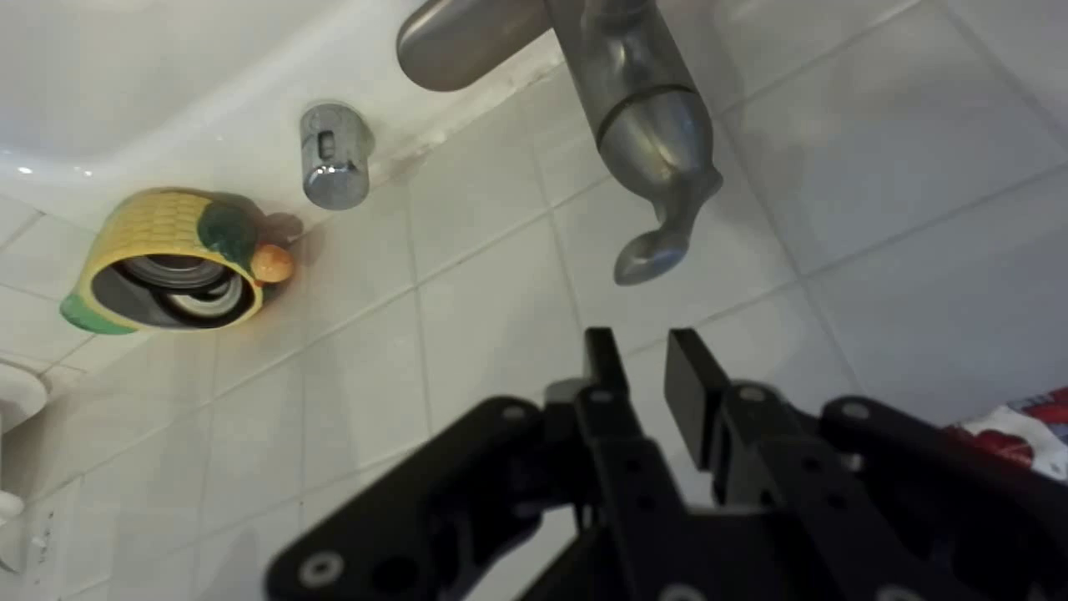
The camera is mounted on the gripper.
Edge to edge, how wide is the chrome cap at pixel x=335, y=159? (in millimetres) 46 millimetres, roughly.
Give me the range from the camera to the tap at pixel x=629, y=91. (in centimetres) Its depth is about 27 centimetres.
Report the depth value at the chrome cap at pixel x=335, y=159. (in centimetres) Its depth is about 40 centimetres.
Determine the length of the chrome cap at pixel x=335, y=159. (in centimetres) 8 centimetres, roughly.
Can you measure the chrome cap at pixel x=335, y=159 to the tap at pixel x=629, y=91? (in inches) Somewhere around 9 inches.
